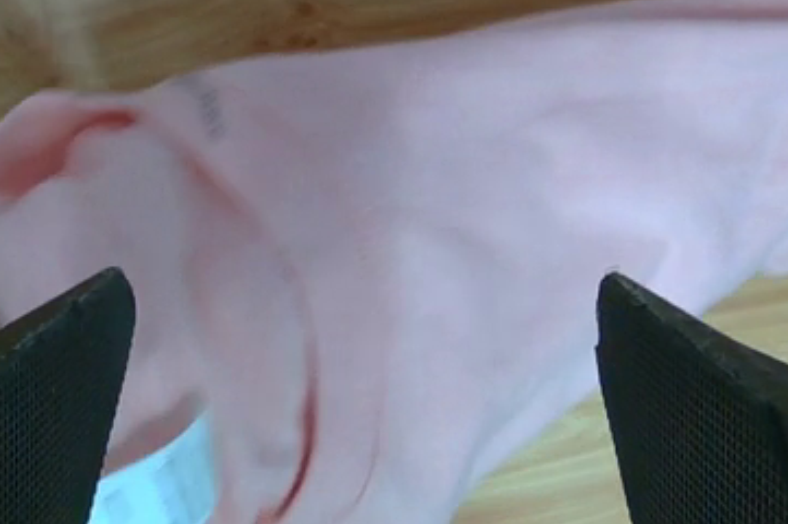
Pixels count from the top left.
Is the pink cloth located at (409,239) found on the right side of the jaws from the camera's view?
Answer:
Yes.
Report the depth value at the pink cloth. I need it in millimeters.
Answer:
About 284 millimeters.
